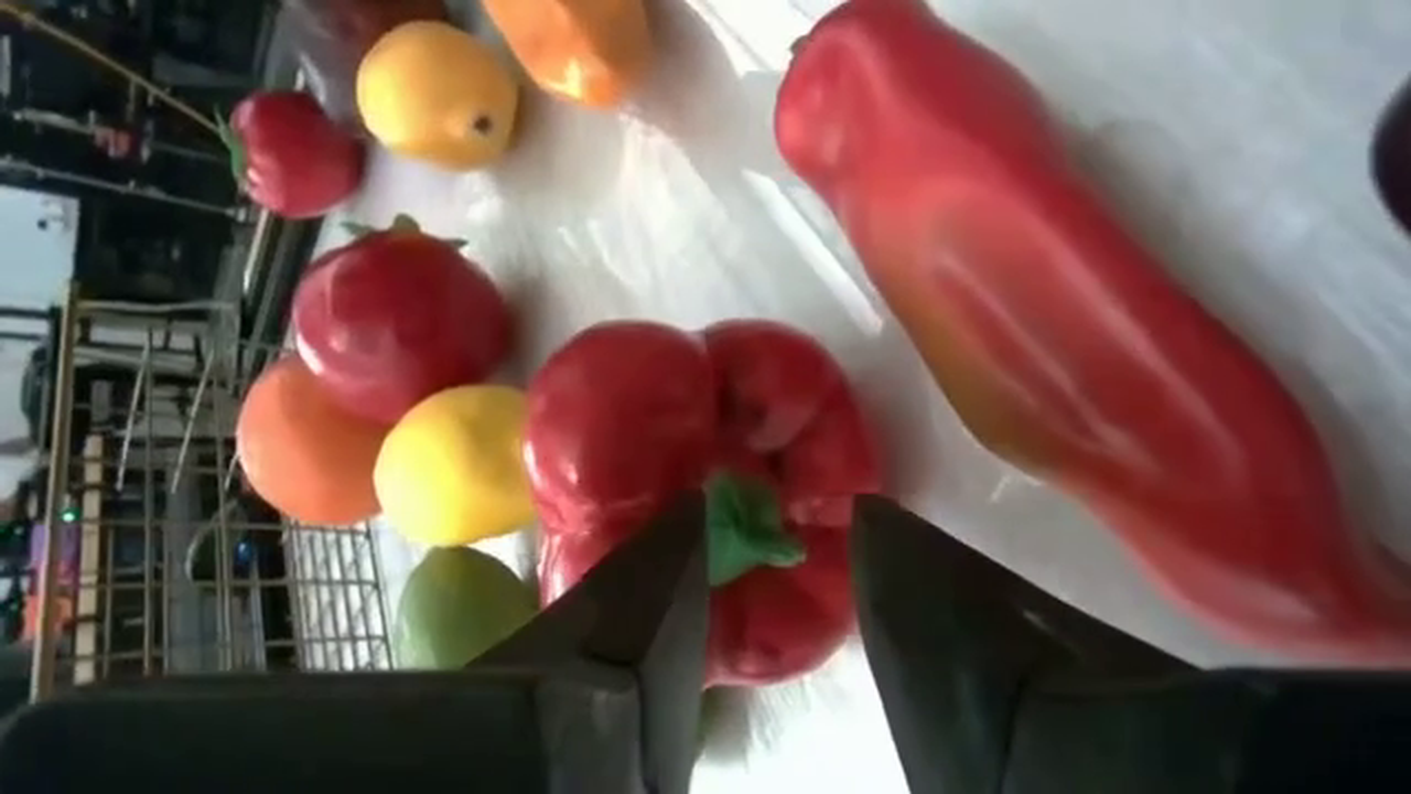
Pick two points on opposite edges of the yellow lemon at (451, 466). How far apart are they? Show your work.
Real span ≈ 4.6 cm
Endpoints: (446, 392), (458, 544)
Apparent span = √((458 - 446)² + (544 - 392)²) = 152 px
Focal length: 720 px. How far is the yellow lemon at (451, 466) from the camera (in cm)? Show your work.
Distance from the camera = focal length · real span / apparent span = 720 · 4.6 / 152 = 21.8 cm
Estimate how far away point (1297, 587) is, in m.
0.087
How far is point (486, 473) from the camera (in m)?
0.207
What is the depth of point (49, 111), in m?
3.360
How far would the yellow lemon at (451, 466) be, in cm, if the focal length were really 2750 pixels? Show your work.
Distance from the camera = focal length · real span / apparent span = 2750 · 4.6 / 152 = 83.2 cm
